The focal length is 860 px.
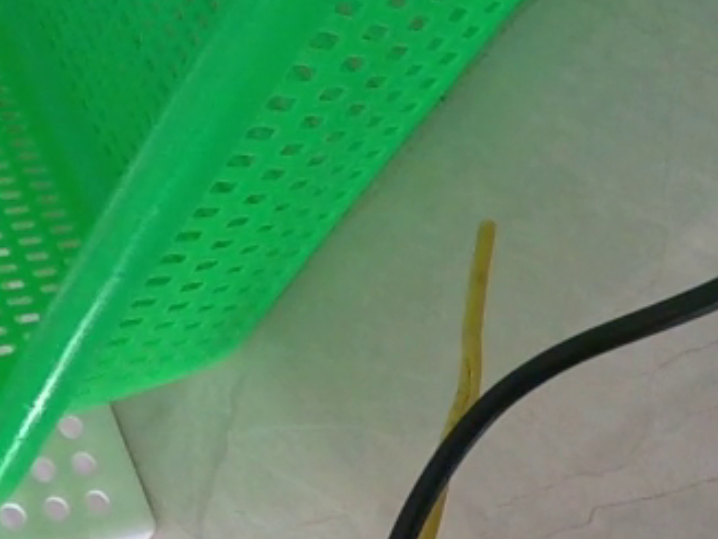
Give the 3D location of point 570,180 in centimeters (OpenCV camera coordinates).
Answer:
(4.9, -2.0, 20.1)

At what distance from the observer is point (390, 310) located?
0.23 m

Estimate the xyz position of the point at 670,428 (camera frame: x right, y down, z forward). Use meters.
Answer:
(0.067, 0.034, 0.182)

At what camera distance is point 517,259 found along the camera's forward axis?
0.21 metres

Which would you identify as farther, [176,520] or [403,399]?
[176,520]

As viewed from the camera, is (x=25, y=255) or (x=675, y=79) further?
(x=25, y=255)

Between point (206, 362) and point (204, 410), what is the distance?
0.118ft

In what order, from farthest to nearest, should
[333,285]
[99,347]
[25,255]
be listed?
[25,255], [333,285], [99,347]

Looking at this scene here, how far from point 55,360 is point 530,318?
0.11 metres

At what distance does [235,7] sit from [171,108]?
1.9 cm

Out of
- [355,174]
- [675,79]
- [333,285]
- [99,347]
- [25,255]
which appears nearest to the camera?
[99,347]

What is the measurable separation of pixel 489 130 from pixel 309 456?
108 millimetres

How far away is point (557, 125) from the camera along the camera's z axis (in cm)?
20.4

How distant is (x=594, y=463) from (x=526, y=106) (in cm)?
8.5

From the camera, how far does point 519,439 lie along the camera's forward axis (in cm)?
20.7

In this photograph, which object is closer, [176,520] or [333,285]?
[333,285]

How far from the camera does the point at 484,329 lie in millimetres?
215

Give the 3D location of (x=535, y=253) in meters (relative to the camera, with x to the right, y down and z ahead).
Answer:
(0.042, -0.004, 0.207)

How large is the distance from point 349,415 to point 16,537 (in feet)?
0.37

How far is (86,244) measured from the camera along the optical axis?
0.505ft

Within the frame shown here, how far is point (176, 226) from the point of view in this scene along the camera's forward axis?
0.499 feet

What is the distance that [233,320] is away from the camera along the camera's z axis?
0.24 m

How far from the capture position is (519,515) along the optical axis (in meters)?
0.21
